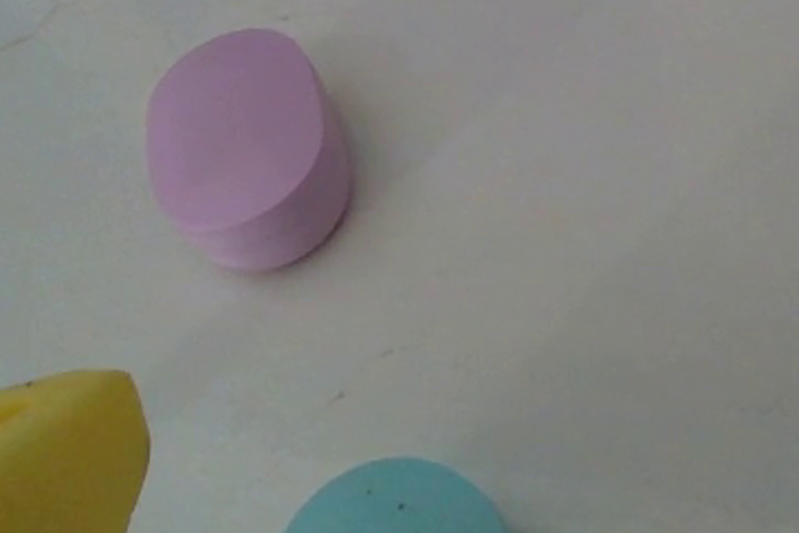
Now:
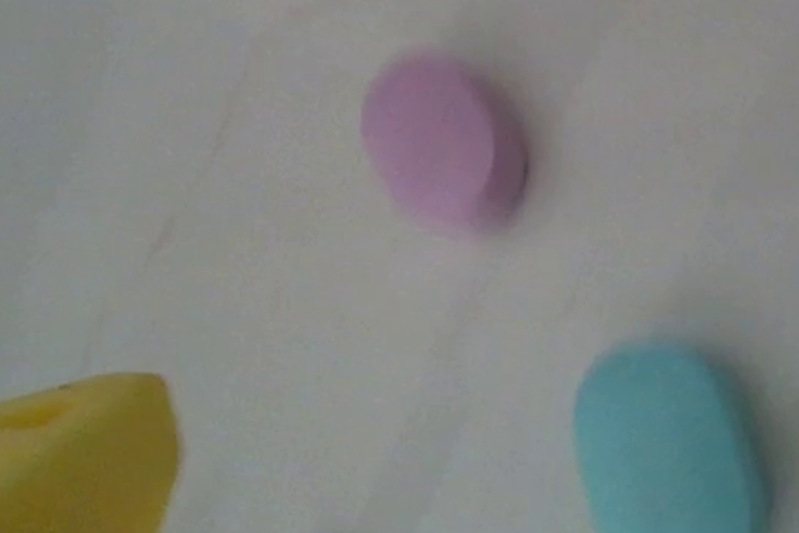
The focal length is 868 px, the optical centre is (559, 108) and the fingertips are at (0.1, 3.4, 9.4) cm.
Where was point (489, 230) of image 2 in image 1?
[273, 263]
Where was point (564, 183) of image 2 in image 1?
[390, 241]
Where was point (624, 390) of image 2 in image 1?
[370, 522]
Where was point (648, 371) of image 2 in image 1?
[416, 509]
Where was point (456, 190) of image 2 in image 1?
[250, 187]
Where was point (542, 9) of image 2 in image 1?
[439, 43]
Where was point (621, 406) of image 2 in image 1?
out of view
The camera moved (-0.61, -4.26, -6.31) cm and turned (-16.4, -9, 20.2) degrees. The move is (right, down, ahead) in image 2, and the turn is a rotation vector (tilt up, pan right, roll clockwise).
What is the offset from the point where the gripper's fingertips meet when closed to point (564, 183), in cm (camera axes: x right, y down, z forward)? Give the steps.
Same point in image 1: (390, 241)
Lens distortion: small
Without the rotation = (390, 241) rotated by (16.4, 9, -20.2) degrees = (539, 21)
Parallax in y = 21 - 183 = -162 px
Pixels from centre = 21 - 108 = -87 px
Depth = (focal length * move down - pixels from centre * move ahead) / parallax = (868 * (-4.26) - (-87) * (-6.31)) / (-162) = (-3697.68 - 548.97) / (-162) = -4246.65 / (-162) = 26.2 cm
Right of the camera = (x - centre x) * depth / focal length = (564 - 559) * 26.2 / 868 = 0.2 cm
Down from the camera = (y - centre y) * depth / focal length = (183 - 108) * 26.2 / 868 = 2.3 cm
From the fingertips = (right, down, depth) - fingertips = (0.2, 2.3, 26.2) - (0.1, 3.4, 9.4) = (0.1, -1.1, 16.8) cm
If I closed now, would that point be between the fingertips? no
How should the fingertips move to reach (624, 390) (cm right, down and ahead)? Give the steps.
Same point in image 1: (370, 522)
Lens distortion: small
Without the rotation = (370, 522) rotated by (16.4, 9, -20.2) degrees = (615, 261)
Parallax in y = 261 - 390 = -129 px
Pixels from centre = 261 - 108 = 153 px
Depth = (focal length * move down - pixels from centre * move ahead) / parallax = (868 * (-4.26) - 153 * (-6.31)) / (-129) = (-3697.68 - (-965.43)) / (-129) = -2732.25 / (-129) = 21.2 cm
Right of the camera = (x - centre x) * depth / focal length = (624 - 559) * 21.2 / 868 = 1.6 cm
Down from the camera = (y - centre y) * depth / focal length = (390 - 108) * 21.2 / 868 = 6.9 cm
From the fingertips = (right, down, depth) - fingertips = (1.6, 6.9, 21.2) - (0.1, 3.4, 9.4) = (1.5, 3.5, 11.8) cm
If I closed now, would that point be between the fingertips? no
